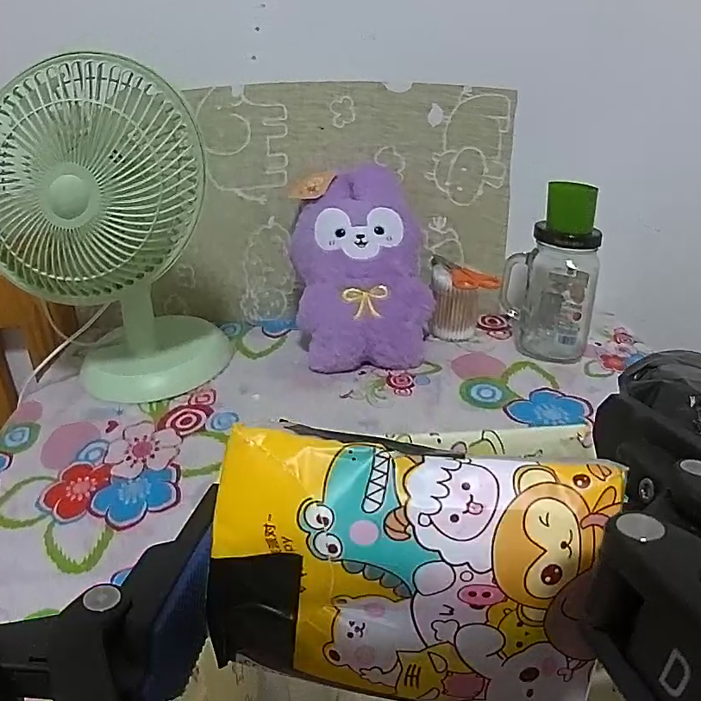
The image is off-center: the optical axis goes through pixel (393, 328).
**Question:** What are the coordinates, in cm, of the green desk fan in a camera-centered frame with axes x right, y down, z forward?
**Answer:** (-24.2, -10.4, 34.5)

**Question:** What is the camera-relative position of the purple plush rabbit, in cm, with the axes x right, y down, z forward?
**Answer:** (-3.9, -7.4, 51.0)

**Question:** What are the coordinates, in cm, of the cotton-swab jar in a camera-centered frame with axes x right, y down, z forward?
**Answer:** (5.9, -5.6, 57.5)

**Question:** in camera coordinates (x right, y down, z forward), what is the position of the yellow cartoon-printed soft pack? use cm.
**Answer:** (0.4, 3.5, 8.2)

